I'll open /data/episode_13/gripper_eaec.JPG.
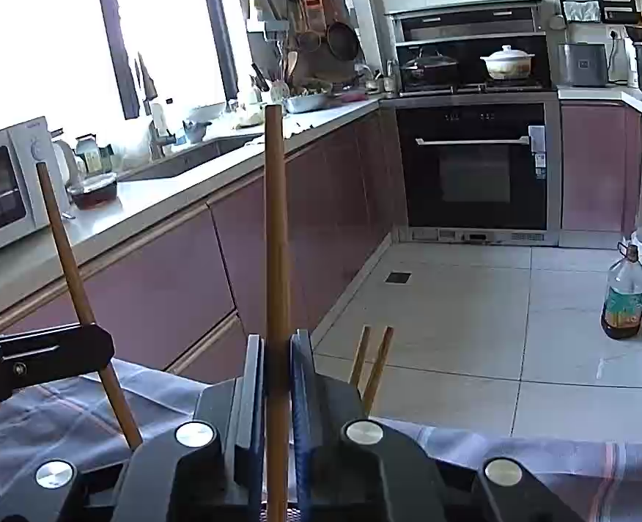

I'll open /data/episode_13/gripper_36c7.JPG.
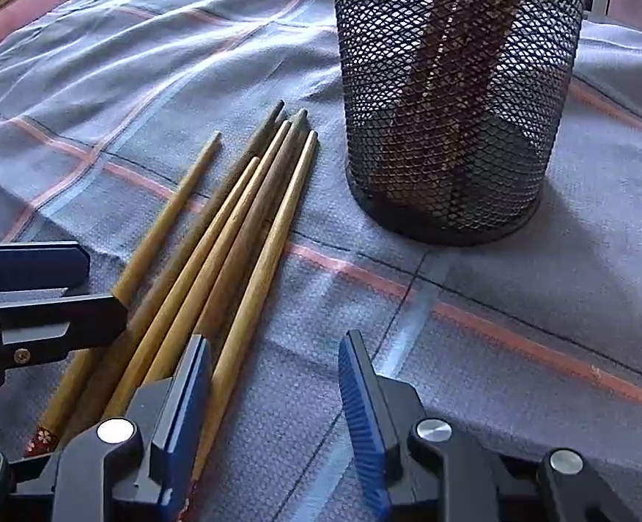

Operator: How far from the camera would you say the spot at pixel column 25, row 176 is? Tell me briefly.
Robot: I'd estimate 0.20m.
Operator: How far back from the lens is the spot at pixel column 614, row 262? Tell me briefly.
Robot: Depth: 0.14m.
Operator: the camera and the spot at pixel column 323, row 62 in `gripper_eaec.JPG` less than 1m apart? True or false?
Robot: false
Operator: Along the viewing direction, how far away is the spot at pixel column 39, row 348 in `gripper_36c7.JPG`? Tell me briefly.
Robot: It's about 0.11m away.
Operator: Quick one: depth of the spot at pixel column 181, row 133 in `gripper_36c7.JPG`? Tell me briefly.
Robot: Looks like 0.21m.
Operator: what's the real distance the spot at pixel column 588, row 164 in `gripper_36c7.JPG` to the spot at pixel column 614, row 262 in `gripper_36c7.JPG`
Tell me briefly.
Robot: About 0.05m.
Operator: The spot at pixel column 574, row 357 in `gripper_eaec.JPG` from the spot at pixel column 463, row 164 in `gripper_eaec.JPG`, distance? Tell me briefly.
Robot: It comes to 1.13m.
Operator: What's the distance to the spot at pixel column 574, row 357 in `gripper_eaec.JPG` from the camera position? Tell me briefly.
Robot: The depth is 1.41m.
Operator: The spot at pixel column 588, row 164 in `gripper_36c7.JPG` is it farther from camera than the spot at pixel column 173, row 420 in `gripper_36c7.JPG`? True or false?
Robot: true
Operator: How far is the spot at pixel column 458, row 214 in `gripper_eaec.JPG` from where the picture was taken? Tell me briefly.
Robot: Maybe 2.30m.
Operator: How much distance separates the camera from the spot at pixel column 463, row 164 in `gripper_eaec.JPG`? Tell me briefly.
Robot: I'd say 2.16m.
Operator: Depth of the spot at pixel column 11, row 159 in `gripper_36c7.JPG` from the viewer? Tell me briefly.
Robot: About 0.21m.
